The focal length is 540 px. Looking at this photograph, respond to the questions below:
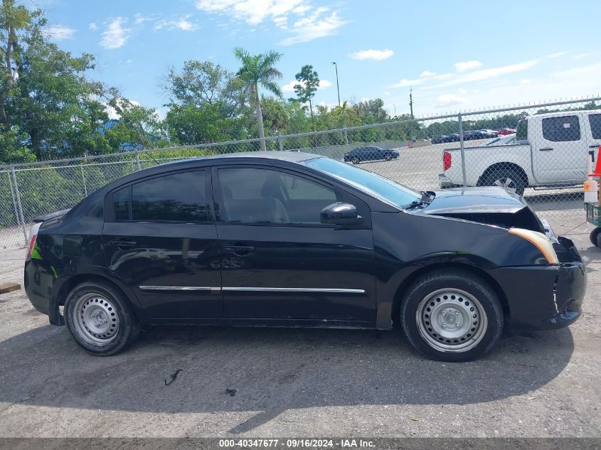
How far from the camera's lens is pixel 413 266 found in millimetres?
4035

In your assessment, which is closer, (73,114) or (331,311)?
(331,311)

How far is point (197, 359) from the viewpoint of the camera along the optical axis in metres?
4.65

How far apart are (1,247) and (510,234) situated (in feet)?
39.6

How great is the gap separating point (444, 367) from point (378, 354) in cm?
56

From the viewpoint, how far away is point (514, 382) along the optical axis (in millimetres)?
3727

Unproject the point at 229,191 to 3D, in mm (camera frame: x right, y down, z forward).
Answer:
(-603, -283, 4574)

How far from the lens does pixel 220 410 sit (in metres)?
3.71

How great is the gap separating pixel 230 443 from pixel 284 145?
9.82 metres

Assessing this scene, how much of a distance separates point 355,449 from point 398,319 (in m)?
1.49

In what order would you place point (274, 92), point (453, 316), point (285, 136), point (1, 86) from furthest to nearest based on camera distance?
point (274, 92) → point (1, 86) → point (285, 136) → point (453, 316)

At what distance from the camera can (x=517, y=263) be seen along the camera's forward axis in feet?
12.8

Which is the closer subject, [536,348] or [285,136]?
[536,348]

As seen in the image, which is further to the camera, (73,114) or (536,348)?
(73,114)

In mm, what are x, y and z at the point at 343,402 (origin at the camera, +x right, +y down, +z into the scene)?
(289, 1204, 3654)

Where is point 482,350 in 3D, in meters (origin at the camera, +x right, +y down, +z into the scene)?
(1.36, 0.94, 4.03)

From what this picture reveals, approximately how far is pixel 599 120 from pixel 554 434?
996 cm

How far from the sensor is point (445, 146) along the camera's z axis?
10.3 m

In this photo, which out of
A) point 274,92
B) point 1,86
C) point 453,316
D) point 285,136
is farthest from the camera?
point 274,92

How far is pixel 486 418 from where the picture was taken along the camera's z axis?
3.30 m

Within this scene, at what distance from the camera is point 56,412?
13.0ft

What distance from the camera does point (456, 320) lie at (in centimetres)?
406

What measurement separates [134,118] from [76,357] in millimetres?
28258
